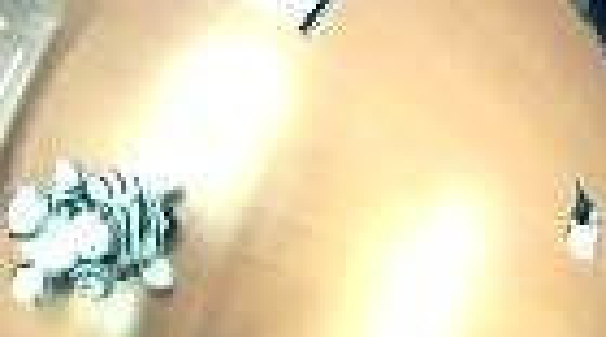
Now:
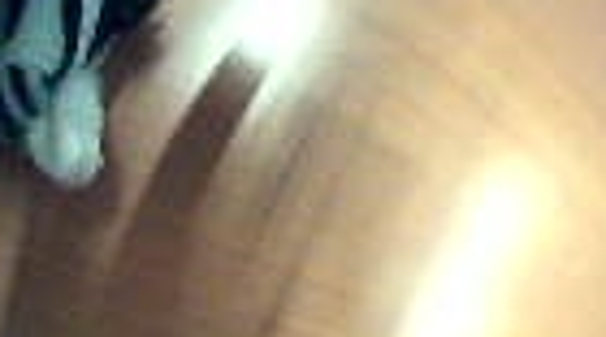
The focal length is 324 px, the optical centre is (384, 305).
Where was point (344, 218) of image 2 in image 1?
[254, 290]
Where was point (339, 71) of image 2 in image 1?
[246, 235]
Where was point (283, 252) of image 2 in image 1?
[233, 304]
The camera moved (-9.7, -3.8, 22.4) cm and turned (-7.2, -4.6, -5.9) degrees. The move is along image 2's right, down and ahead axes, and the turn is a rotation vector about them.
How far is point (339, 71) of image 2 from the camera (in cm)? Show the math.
In image 1: (246, 235)
Lens distortion: too large to triangulate
Estimated depth: about 11.3 cm
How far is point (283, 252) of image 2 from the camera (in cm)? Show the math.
In image 1: (233, 304)
Lens distortion: too large to triangulate
Estimated depth: about 12.6 cm
